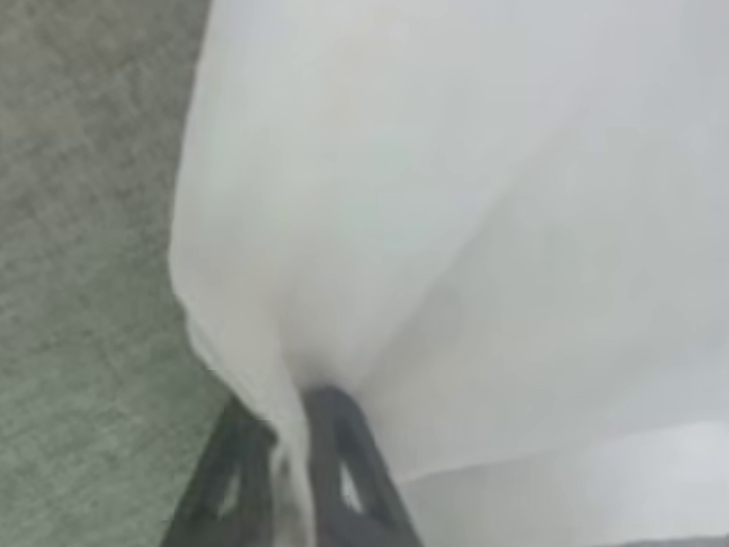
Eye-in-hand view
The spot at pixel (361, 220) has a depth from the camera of 9.7 cm.
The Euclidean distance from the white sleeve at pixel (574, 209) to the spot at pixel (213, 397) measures 5.2 cm.
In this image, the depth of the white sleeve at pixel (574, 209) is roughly 10.1 cm.
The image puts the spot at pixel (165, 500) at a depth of 9.9 cm.
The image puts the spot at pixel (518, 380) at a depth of 10.3 cm.
